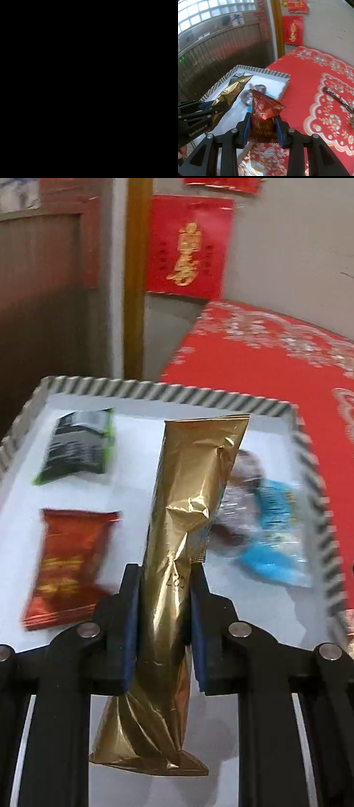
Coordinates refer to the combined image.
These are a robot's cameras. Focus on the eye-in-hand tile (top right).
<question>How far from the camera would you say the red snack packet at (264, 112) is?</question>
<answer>It's about 9.6 cm away.</answer>
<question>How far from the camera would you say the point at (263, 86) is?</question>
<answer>It's about 22.4 cm away.</answer>
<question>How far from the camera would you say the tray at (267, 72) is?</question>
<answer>It's about 27.7 cm away.</answer>
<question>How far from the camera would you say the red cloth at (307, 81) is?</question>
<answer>It's about 27.1 cm away.</answer>
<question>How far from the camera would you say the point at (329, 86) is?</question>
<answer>It's about 24.2 cm away.</answer>
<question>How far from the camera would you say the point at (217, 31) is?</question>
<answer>It's about 28.5 cm away.</answer>
